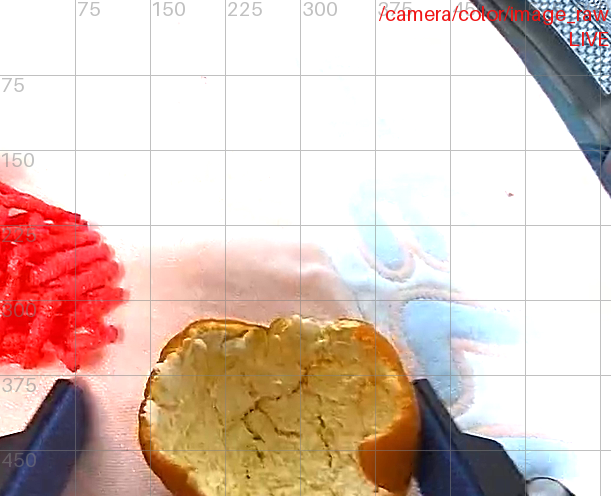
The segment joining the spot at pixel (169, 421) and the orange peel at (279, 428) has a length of 2.2cm.
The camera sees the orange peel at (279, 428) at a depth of 10.0cm.
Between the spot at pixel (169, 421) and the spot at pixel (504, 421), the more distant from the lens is the spot at pixel (504, 421).
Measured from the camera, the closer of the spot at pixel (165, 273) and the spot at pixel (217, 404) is the spot at pixel (217, 404).
